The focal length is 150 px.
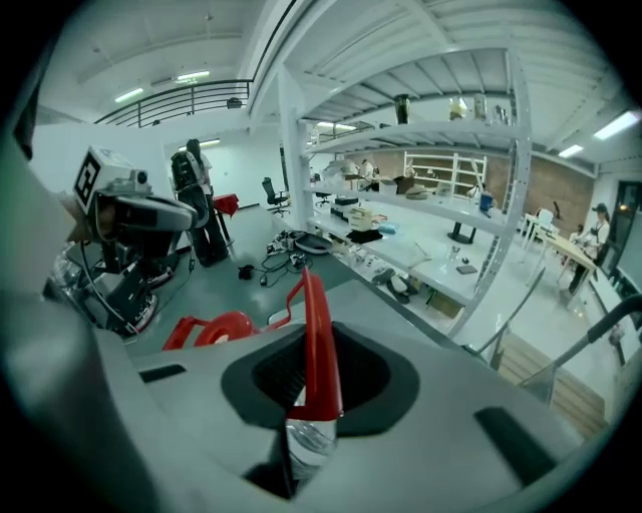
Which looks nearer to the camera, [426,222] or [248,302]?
[248,302]

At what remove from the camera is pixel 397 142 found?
1.087 m

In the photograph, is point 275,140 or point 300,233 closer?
point 300,233

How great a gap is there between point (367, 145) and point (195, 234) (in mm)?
2163

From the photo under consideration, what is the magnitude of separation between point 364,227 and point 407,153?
595.5 centimetres

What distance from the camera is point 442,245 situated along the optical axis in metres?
1.122

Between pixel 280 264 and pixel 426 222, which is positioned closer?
pixel 280 264

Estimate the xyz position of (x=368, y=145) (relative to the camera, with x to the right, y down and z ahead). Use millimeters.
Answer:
(468, -1084, 1321)

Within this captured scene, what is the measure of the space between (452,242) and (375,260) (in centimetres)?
191.8

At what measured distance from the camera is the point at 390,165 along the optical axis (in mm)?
5741

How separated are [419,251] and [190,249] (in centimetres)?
330.7

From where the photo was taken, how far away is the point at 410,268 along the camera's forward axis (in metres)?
0.918

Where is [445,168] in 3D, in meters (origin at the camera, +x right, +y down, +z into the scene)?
(4.220, -2.852, 3.934)

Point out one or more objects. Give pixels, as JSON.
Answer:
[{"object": "cap", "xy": [222, 329]}, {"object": "red handle", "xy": [319, 341]}]

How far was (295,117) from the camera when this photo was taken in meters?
1.442

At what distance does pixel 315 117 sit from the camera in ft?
4.668

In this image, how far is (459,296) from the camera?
2.165ft

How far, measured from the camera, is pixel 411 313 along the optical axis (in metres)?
0.938
